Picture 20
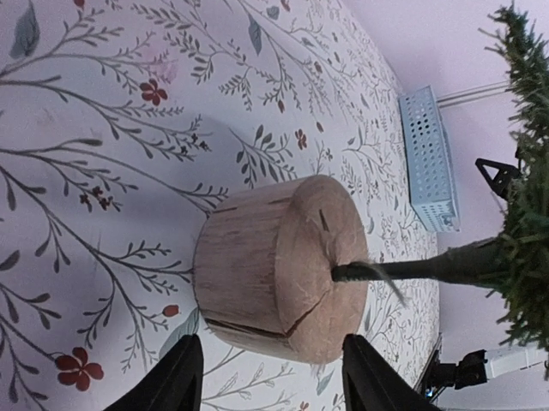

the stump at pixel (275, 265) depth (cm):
10.6
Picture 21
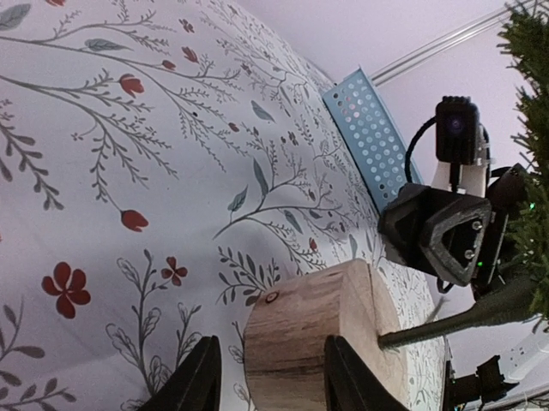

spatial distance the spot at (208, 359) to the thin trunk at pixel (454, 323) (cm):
10.6
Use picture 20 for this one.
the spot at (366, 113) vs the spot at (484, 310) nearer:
spot at (366, 113)
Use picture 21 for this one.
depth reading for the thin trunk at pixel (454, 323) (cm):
10.6
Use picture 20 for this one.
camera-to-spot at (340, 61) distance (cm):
33.7
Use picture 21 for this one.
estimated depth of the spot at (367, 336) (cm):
11.6
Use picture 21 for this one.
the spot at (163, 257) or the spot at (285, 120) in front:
spot at (163, 257)
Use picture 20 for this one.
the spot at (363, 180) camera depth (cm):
32.2
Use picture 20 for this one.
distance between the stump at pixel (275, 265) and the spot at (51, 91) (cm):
11.3
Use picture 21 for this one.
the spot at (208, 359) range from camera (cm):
7.8
